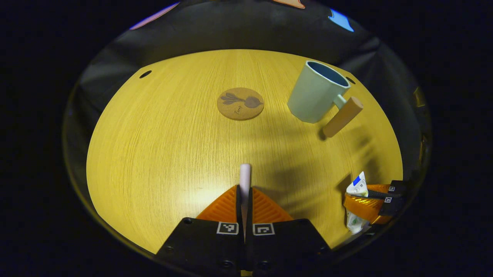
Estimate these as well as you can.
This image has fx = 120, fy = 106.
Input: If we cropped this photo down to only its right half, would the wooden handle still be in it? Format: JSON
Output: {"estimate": "yes"}
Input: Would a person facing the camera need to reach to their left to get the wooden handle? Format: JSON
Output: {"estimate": "yes"}
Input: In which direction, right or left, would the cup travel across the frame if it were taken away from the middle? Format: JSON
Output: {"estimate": "right"}
